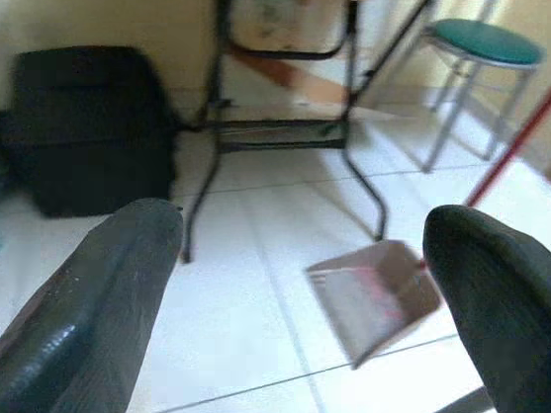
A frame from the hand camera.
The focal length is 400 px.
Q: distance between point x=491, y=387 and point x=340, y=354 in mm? about 838 mm
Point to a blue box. I can't tell, because I don't see any blue box.
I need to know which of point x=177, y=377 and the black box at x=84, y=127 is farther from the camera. the black box at x=84, y=127
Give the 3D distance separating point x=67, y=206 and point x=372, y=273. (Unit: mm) about 776 mm
